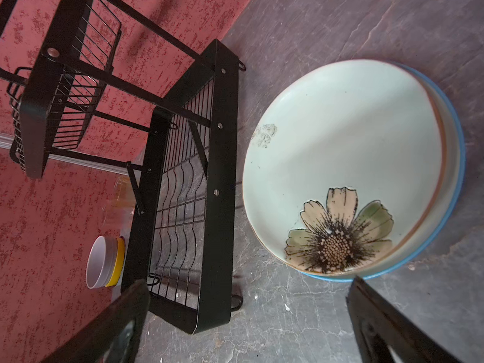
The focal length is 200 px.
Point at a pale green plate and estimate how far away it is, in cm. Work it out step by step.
Location: (351, 141)
Endpoints: (248, 146), (458, 195)
Apparent span = sqrt((458 - 248)^2 + (195 - 146)^2) = 216 px
Physical span: about 20.5 cm
Depth = focal length * physical span / apparent span = 200 * 20.5 / 216 = 19.0 cm
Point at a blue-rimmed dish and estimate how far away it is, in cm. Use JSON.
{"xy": [461, 163], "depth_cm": 13.5}
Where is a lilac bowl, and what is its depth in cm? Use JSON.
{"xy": [100, 261], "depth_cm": 51.9}
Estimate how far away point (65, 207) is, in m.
0.74
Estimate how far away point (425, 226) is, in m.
0.14
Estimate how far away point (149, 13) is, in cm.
44.6
